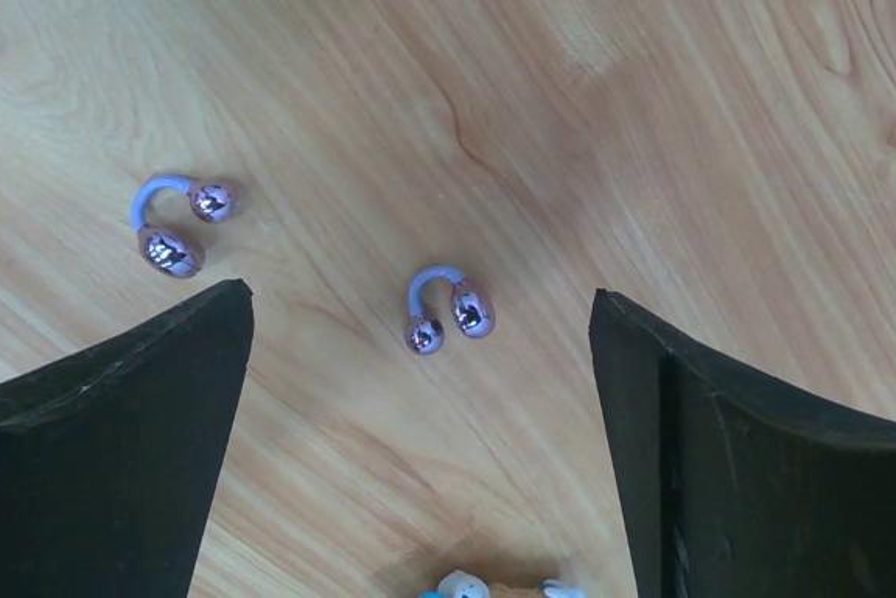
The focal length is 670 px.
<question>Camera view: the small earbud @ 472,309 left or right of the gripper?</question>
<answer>Right.</answer>
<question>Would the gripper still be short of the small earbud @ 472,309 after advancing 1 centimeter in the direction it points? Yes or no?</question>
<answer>Yes.</answer>
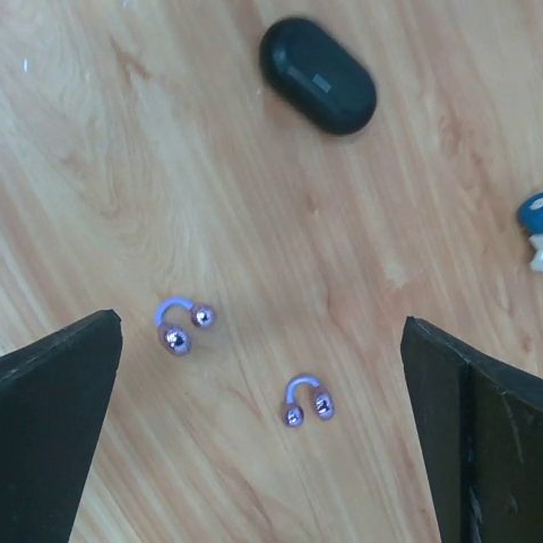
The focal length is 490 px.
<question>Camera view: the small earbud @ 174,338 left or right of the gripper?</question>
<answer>Left.</answer>
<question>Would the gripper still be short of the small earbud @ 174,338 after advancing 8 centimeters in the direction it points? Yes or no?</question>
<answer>No.</answer>
